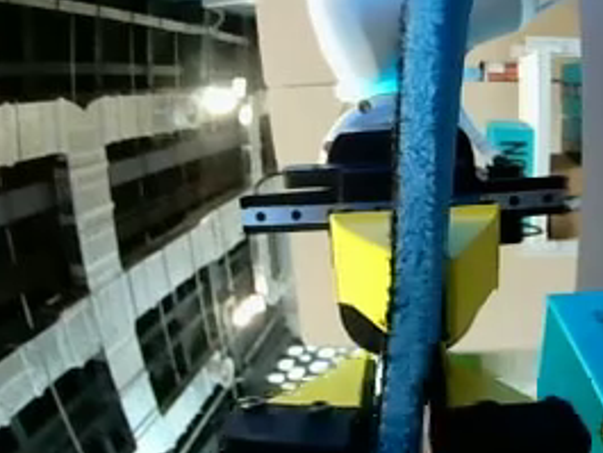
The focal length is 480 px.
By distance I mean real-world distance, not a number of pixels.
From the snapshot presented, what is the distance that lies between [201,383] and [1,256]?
4.65m

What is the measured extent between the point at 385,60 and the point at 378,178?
17.1 cm

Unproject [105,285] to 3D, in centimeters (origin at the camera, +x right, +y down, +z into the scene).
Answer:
(-287.3, 89.9, 659.0)

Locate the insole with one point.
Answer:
(433,69)

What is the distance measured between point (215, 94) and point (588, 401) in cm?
845.9

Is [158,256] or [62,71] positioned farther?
[158,256]

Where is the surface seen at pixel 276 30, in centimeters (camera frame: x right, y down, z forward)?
(-14.1, -88.8, 209.1)

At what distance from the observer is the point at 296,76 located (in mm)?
2178

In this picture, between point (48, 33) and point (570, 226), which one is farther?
point (48, 33)

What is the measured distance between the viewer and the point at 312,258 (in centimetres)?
262.7

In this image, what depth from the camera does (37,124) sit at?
5.25 meters

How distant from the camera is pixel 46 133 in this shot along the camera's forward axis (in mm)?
5418

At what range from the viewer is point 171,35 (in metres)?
7.52

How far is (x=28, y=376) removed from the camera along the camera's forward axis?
5189 millimetres

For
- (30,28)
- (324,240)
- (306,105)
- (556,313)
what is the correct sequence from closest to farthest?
(556,313), (306,105), (324,240), (30,28)

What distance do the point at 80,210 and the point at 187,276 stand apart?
2.53m

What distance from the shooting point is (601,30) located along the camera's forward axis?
0.66 m

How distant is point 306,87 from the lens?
86.70 inches
